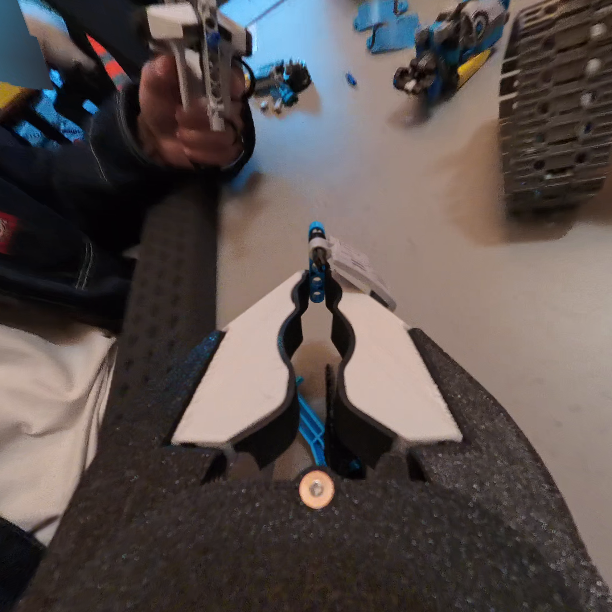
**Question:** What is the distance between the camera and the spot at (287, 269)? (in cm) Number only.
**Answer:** 24.3

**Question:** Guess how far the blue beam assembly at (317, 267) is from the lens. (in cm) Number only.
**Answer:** 12.7

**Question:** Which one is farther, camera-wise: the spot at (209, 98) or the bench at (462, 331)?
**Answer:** spot at (209, 98)

